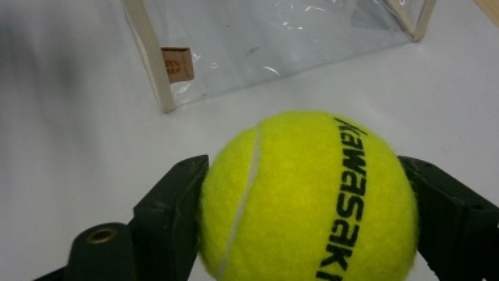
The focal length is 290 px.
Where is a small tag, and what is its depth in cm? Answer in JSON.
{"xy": [173, 63], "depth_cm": 18.6}
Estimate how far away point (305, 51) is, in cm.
26.0
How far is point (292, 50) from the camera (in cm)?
25.9
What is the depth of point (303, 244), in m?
0.07
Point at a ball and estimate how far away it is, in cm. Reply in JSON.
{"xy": [309, 210], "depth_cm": 6.5}
